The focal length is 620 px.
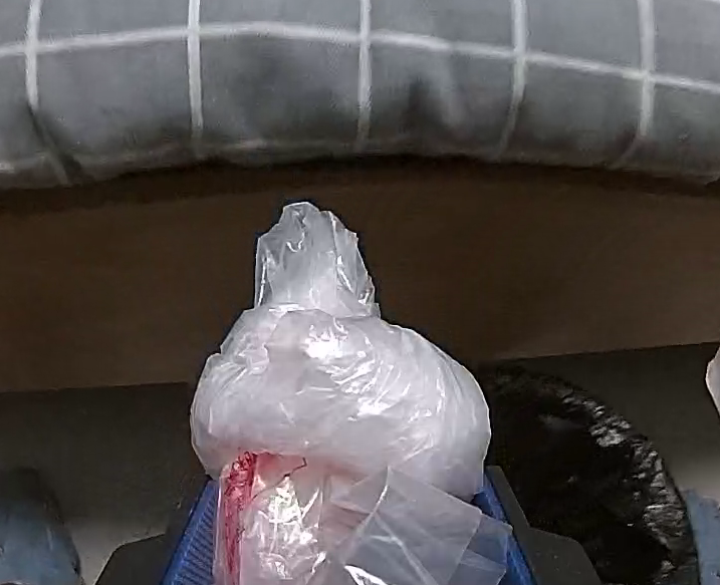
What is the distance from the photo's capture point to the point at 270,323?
4.51 inches

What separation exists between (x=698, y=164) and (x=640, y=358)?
1.692 ft

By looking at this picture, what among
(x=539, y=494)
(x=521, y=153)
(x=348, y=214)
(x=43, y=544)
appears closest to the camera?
(x=521, y=153)

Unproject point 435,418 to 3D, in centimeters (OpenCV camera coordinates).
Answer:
(1.2, 2.0, 9.6)

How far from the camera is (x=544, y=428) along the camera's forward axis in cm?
38.7

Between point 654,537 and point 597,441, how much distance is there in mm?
73

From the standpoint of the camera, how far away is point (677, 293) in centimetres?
33.7

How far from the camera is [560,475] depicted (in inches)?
15.76

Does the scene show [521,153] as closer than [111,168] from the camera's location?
No

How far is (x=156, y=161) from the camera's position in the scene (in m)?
0.177

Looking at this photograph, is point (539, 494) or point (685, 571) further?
point (539, 494)

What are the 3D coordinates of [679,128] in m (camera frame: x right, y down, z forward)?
(0.112, -0.060, 0.193)

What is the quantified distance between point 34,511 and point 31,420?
0.365ft

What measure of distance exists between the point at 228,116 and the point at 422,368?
10.3cm

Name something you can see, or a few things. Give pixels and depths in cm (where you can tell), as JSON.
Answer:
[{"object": "crumpled clear plastic bag", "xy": [340, 448]}, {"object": "black-lined trash bin", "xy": [591, 478], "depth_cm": 37.8}]

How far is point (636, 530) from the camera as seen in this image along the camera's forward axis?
33.9cm

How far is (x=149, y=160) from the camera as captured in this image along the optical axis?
17.6 centimetres

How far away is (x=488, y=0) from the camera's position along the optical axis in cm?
17.1
